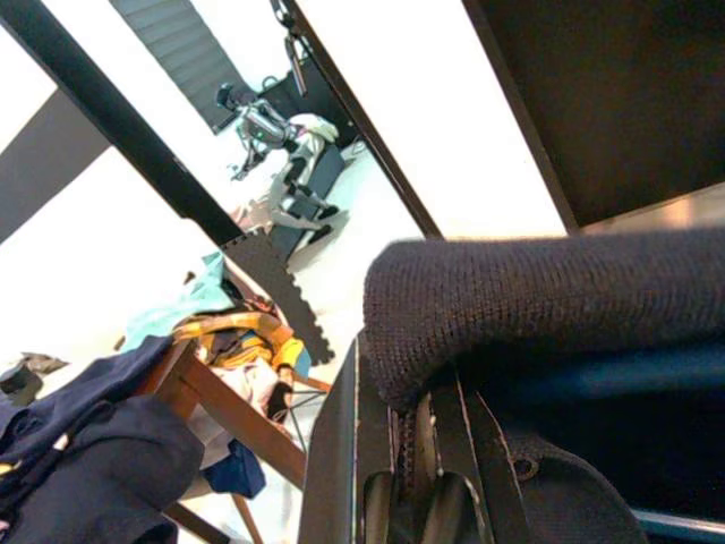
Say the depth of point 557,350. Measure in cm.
Around 7.7 centimeters.
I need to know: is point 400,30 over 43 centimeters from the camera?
Yes.
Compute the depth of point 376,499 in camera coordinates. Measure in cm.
6.2 centimeters or so.
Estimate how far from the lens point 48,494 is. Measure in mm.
Around 524 millimeters.
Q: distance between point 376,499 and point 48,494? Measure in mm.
Approximately 629 millimeters.
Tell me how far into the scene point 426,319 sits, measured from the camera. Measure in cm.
About 7.0 centimeters from the camera.
